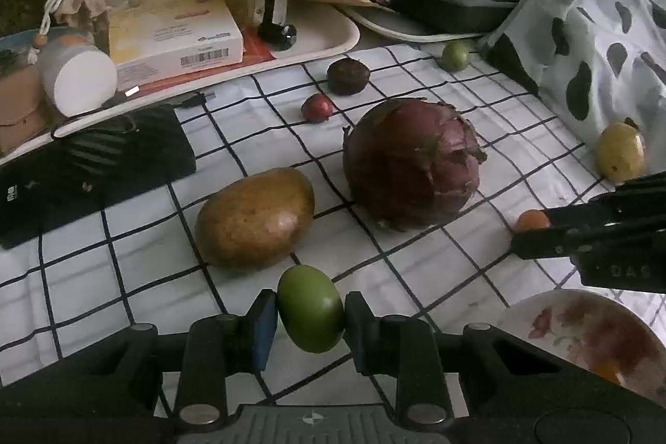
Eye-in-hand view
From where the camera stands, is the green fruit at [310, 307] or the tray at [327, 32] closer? the green fruit
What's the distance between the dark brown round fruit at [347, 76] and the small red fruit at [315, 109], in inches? 1.9 in
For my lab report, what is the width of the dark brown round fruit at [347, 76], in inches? 1.3 in
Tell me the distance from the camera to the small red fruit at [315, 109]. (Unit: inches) 10.7 in
